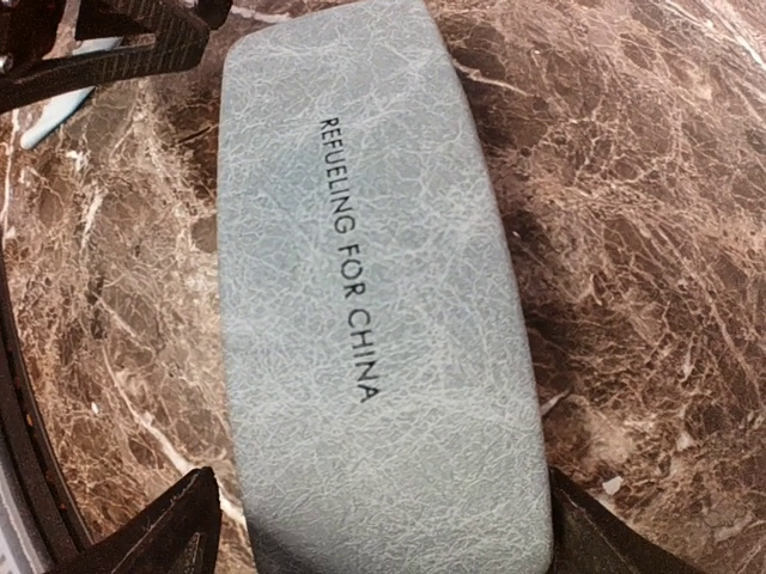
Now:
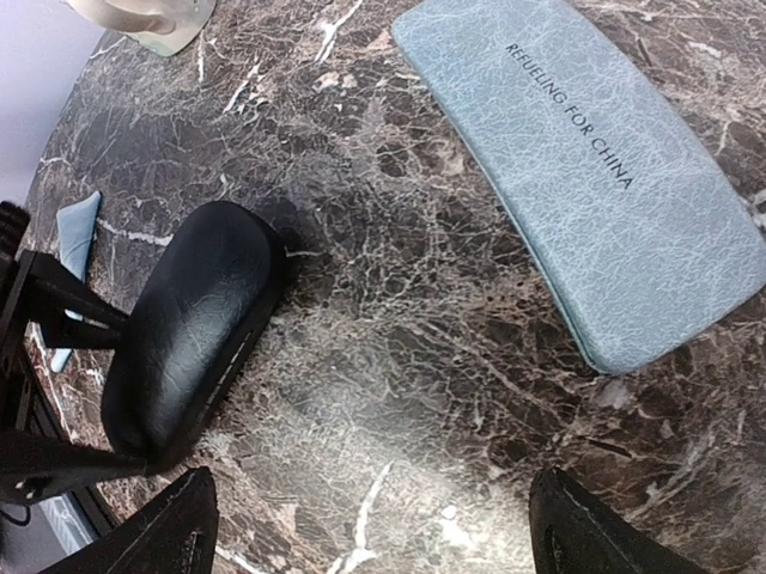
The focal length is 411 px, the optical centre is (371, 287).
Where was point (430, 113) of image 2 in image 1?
[680, 35]
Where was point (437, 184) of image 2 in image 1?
[685, 97]
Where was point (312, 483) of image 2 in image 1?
hidden
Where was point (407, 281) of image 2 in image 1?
[642, 172]
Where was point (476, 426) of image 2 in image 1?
[684, 375]
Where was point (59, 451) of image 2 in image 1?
moved
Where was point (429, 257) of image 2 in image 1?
[670, 159]
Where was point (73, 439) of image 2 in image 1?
[7, 238]
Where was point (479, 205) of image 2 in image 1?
[723, 138]
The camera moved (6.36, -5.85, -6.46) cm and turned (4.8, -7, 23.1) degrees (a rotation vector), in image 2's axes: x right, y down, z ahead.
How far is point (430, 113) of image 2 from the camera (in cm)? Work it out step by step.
Same point in image 1: (680, 35)
Lens distortion: too large to triangulate
Estimated depth ≈ 17.3 cm
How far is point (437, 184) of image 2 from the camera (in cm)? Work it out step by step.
Same point in image 1: (685, 97)
Lens distortion: too large to triangulate
Estimated depth ≈ 16.6 cm
